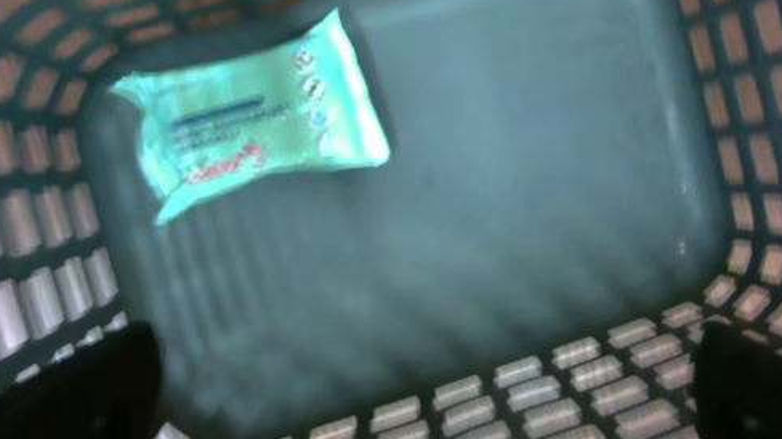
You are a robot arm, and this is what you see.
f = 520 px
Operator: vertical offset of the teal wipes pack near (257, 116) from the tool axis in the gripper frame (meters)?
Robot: 0.024 m down
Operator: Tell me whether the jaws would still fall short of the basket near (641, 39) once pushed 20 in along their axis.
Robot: no
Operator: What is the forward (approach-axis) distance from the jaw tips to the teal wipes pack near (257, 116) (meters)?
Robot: about 0.186 m
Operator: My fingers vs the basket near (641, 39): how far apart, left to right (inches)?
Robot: 5.8 in to the right
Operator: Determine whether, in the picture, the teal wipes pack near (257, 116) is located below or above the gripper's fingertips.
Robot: above
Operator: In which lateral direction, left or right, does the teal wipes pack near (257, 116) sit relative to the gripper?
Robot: left
